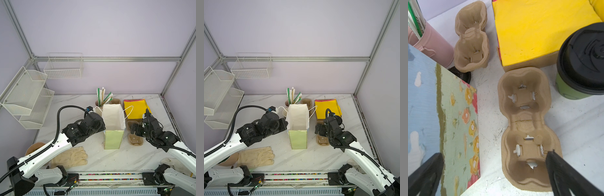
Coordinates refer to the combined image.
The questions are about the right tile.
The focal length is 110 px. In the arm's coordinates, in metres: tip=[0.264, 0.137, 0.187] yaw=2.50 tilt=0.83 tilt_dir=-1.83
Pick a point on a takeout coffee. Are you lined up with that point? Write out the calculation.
Takeout coffee: at (600, 60)
Going straight down, the gripper lands at: (521, 140)
Gap right in the image ≈ 0.115 m
Gap up in the image ≈ 0.092 m
Image right, in the arm's axes = (cos(yaw), sin(yaw)) = (cos(2.50), sin(2.50)) = (-0.801, 0.598)
Image up, in the arm's axes = (-sin(yaw), cos(yaw)) = (-0.598, -0.801)
Move = gap right × image right + gap up × image up = 0.115 × (-0.801, 0.598) + 0.092 × (-0.598, -0.801) = (-0.147, -0.005) m
Target = tip + move = (0.264, 0.137) + (-0.147, -0.005) = (0.117, 0.132) m
Length of the move = √((-0.147)² + (-0.005)²) = 0.147 m
Lined up (within 0.02 m)? 0.147 ≥ 0.02, so no
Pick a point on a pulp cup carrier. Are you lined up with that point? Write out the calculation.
Pulp cup carrier: at (526, 127)
Going straight down, the gripper lands at: (521, 140)
Gap right in the image ≈ 0.018 m
Gap up in the image ≈ 0.025 m
Image right, in the arm's axes = (cos(yaw), sin(yaw)) = (cos(2.50), sin(2.50)) = (-0.801, 0.598)
Image up, in the arm's axes = (-sin(yaw), cos(yaw)) = (-0.598, -0.801)
Move = gap right × image right + gap up × image up = 0.018 × (-0.801, 0.598) + 0.025 × (-0.598, -0.801) = (-0.029, -0.009) m
Target = tip + move = (0.264, 0.137) + (-0.029, -0.009) = (0.235, 0.128) m
Length of the move = √((-0.029)² + (-0.009)²) = 0.030 m
Lined up (within 0.02 m)? 0.030 ≥ 0.02, so no
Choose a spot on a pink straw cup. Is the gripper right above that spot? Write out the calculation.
Pink straw cup: at (431, 44)
Going straight down, the gripper lands at: (521, 140)
Gap right in the image ≈ -0.213 m
Gap up in the image ≈ 0.237 m
Image right, in the arm's axes = (cos(yaw), sin(yaw)) = (cos(2.50), sin(2.50)) = (-0.801, 0.598)
Image up, in the arm's axes = (-sin(yaw), cos(yaw)) = (-0.598, -0.801)
Move = gap right × image right + gap up × image up = -0.213 × (-0.801, 0.598) + 0.237 × (-0.598, -0.801) = (0.029, -0.317) m
Target = tip + move = (0.264, 0.137) + (0.029, -0.317) = (0.293, -0.180) m
Length of the move = √(0.029² + (-0.317)²) = 0.318 m
Lined up (within 0.02 m)? 0.318 ≥ 0.02, so no
